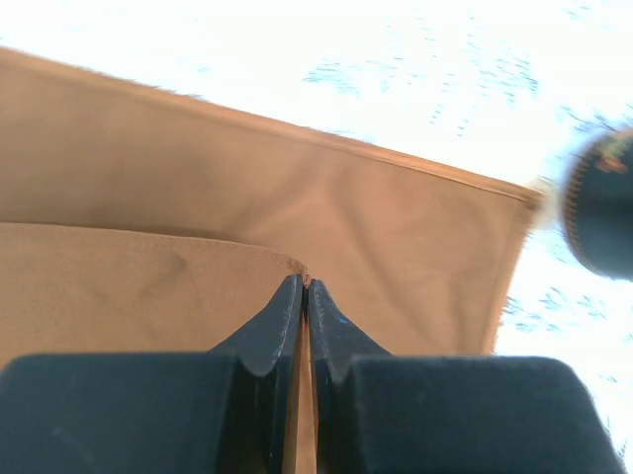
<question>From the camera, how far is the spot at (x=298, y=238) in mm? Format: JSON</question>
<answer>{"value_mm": 211}</answer>
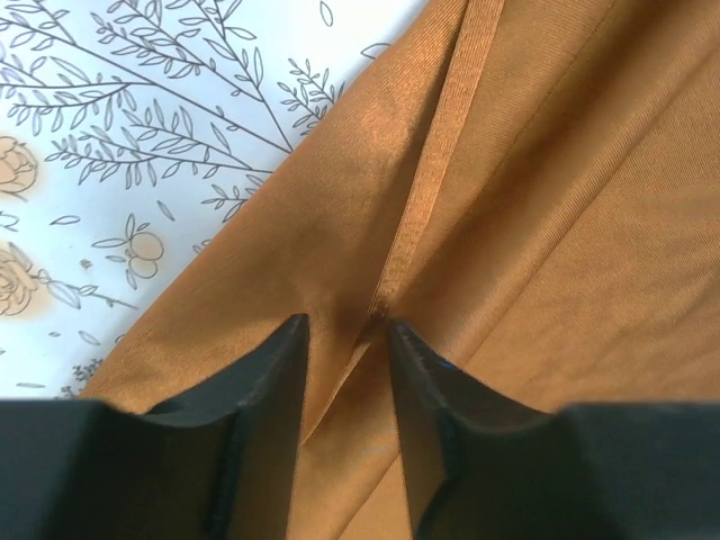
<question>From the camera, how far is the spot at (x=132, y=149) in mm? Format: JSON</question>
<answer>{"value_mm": 126}</answer>
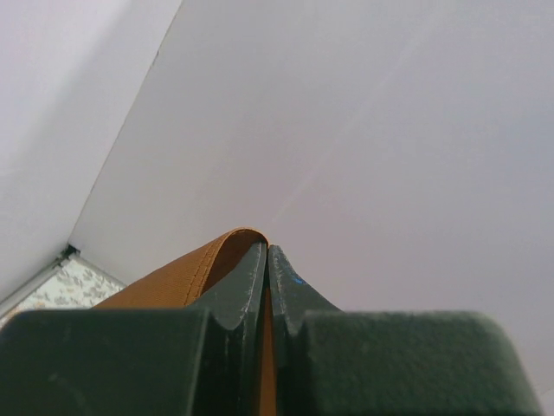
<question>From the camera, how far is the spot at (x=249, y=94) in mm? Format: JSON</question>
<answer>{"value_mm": 657}</answer>
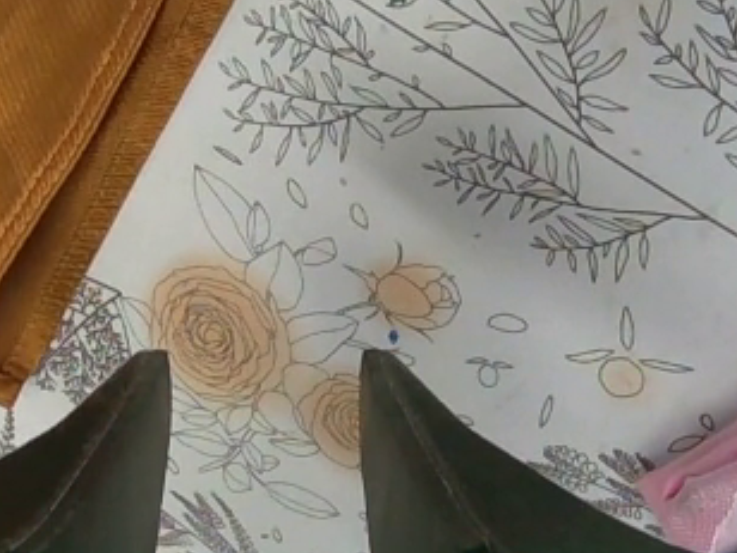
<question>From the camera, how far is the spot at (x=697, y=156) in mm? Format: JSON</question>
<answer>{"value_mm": 181}</answer>
